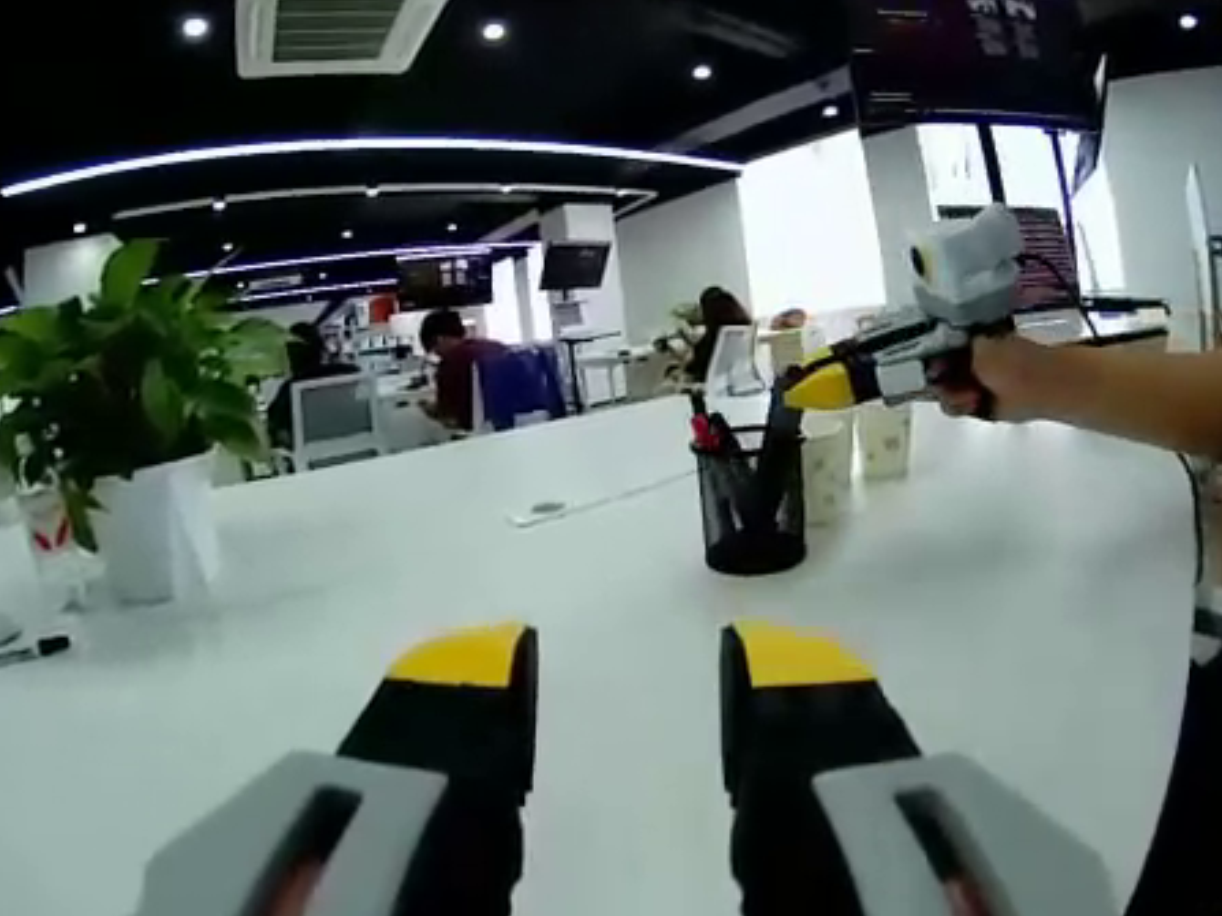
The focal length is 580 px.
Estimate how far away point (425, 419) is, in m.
3.014
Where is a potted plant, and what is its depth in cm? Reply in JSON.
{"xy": [143, 381], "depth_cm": 34.7}
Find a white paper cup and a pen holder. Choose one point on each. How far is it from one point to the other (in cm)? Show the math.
White paper cup: at (884, 425), depth ~ 55.8 cm
Pen holder: at (750, 490), depth ~ 39.4 cm
Gap across the image ~ 18.9 cm
Depth gap = 55.8 - 39.4 = 16.4 cm
Straight-line distance = sqrt(gap across the image**2 + depth gap**2) = sqrt(18.9**2 + 16.4**2) = 25.0 cm
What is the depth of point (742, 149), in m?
5.275
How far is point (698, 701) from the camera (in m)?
0.263
